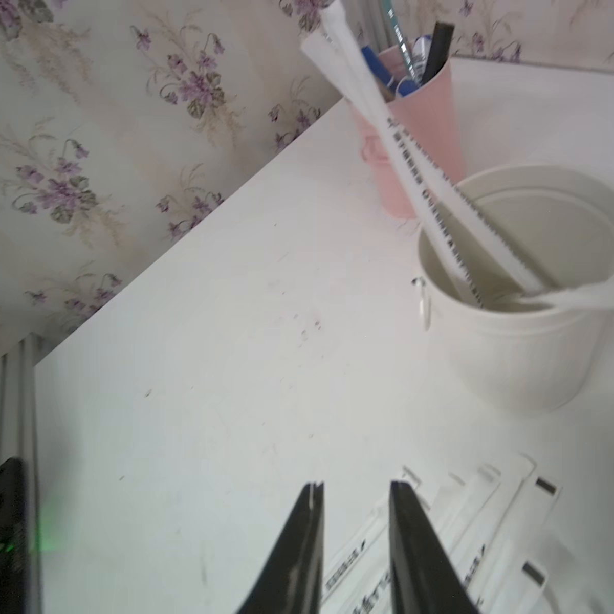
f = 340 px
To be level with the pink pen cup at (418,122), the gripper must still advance 0.251 metres.
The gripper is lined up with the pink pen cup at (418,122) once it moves 0.053 metres to the right and 0.087 metres up.
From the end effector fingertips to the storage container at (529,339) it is 0.105 metres.
